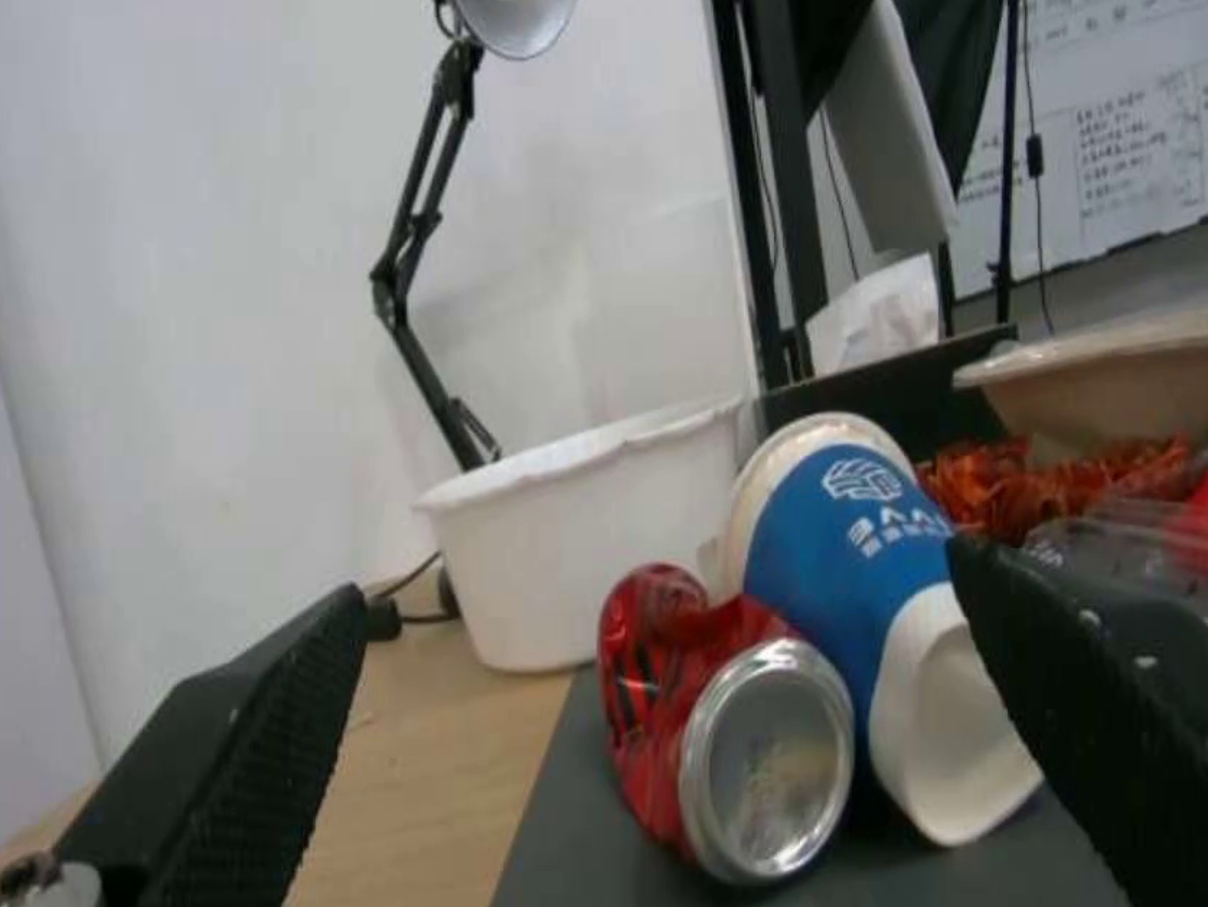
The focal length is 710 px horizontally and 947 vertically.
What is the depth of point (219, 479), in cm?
85.6
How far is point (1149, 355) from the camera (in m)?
0.370
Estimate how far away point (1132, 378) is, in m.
0.379
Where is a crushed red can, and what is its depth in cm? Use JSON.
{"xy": [730, 717], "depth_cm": 18.9}
